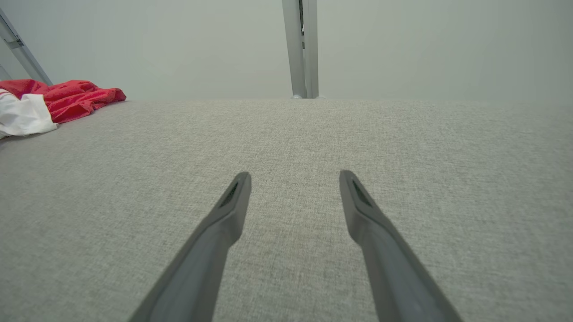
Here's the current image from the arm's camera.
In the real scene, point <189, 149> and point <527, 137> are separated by 12.1 in, point to point.
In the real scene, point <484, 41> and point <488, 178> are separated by 18.6 in, point to point.
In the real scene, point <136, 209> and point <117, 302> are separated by 2.6 in, point to point.
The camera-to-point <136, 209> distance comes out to 6.3 in.
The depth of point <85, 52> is 28.1 in.
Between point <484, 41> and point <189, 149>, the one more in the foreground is point <189, 149>.
